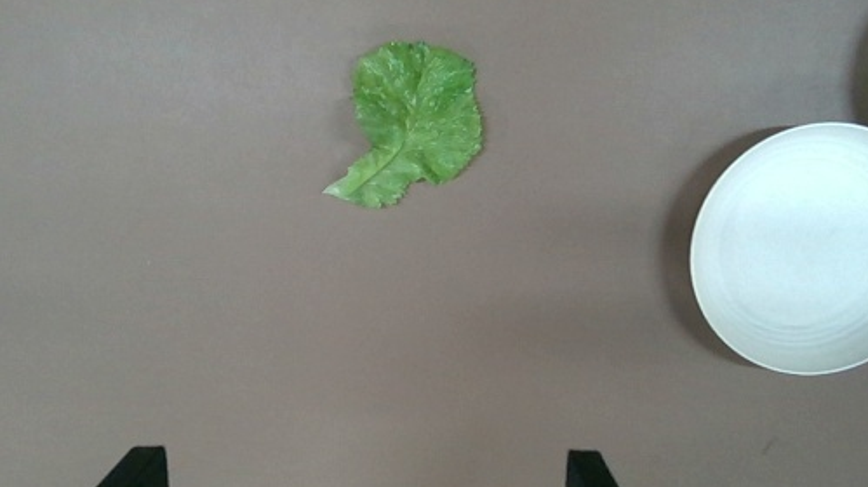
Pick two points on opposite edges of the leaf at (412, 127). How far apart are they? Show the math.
Real size ≈ 14.2 cm
Edge pixels: (394, 202), (433, 47)
Size in pixels = sqrt((433 - 394)^2 + (202 - 47)^2) = 160 px
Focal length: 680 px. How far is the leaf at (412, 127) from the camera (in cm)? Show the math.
Distance from the camera = focal length * real size / size in pixels = 680 * 14.2 / 160 = 60.4 cm
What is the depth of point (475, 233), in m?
0.622
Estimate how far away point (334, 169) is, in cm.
61.7
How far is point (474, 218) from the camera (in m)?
0.620
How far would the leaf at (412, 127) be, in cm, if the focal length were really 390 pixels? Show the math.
Distance from the camera = focal length * real size / size in pixels = 390 * 14.2 / 160 = 34.6 cm
